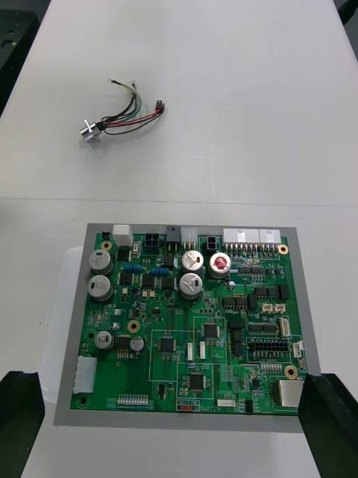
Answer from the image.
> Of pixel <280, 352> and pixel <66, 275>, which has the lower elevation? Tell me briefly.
Of pixel <280, 352> and pixel <66, 275>, pixel <66, 275> is lower.
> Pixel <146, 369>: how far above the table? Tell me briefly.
Pixel <146, 369> is 13.7 cm above the table.
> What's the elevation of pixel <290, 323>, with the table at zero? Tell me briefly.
Pixel <290, 323> is 13.9 cm above the table.
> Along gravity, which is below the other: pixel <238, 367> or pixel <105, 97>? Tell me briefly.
Of pixel <238, 367> and pixel <105, 97>, pixel <105, 97> is lower.
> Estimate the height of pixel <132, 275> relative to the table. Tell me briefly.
Measured up from the table, pixel <132, 275> is at 14.1 cm.
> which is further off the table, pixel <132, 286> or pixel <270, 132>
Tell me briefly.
The one that's higher is pixel <132, 286>.
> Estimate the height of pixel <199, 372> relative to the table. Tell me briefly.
Measured up from the table, pixel <199, 372> is at 13.7 cm.
